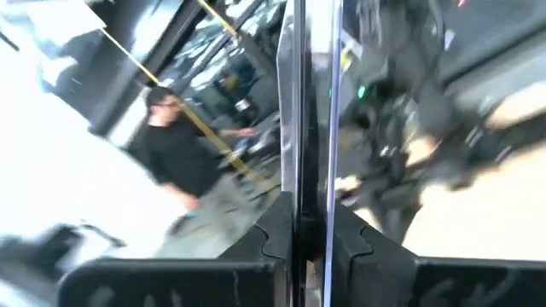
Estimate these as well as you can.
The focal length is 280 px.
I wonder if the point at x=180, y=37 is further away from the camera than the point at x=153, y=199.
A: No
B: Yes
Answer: A
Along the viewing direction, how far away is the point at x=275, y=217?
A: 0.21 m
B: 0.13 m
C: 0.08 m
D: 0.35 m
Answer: C
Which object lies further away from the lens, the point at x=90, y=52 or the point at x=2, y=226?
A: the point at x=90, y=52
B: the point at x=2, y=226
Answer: A
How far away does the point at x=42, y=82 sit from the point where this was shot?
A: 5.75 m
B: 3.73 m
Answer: B
